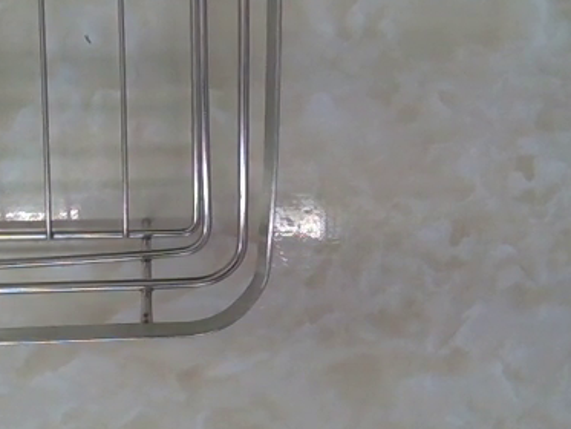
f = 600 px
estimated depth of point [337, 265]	0.290 m
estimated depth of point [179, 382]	0.278 m
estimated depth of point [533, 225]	0.310 m
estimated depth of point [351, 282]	0.292 m
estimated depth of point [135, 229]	0.269 m
